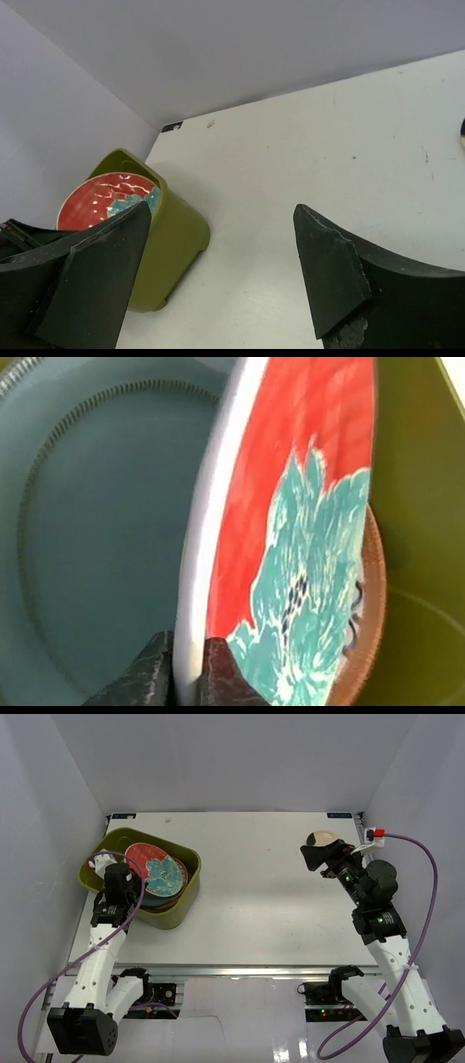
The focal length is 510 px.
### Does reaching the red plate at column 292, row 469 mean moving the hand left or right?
right

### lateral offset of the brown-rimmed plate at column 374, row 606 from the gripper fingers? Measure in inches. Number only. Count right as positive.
+3.9

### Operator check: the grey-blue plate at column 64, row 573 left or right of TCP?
left

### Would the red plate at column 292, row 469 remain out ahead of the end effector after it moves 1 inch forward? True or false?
true

